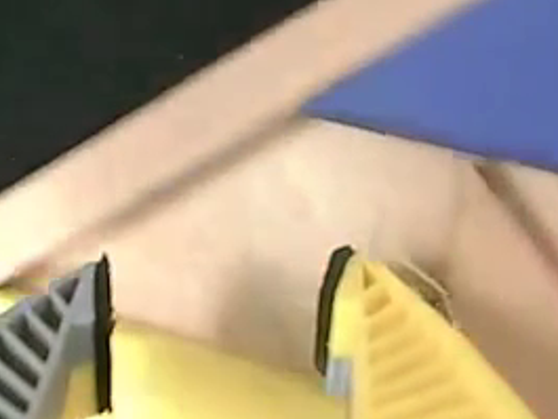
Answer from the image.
Need depth of the point at column 184, row 129 from the camera.
Answer: 0.140 metres
I'd like to know the distance between point column 276, row 51 and point column 479, row 32.
Answer: 0.028 metres
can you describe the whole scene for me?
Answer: two ribbed gripper fingers with black tips reach in from the bottom, over a pale, wood-like surface with a raised strip running diagonally across it. there's a dark area at the top left, a flat blue area at the top right and something yellow along the bottom. the picture is fairly blurry.
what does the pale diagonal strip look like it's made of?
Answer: light-coloured wood, it seems
Checking: how far is point column 68, row 22 from my camera right now?
Answer: 0.137 metres
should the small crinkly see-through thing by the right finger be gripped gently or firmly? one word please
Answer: gently
If I drew a straight line from point column 68, row 22 to the point at column 184, row 129, how long would it be?
Answer: 0.023 metres
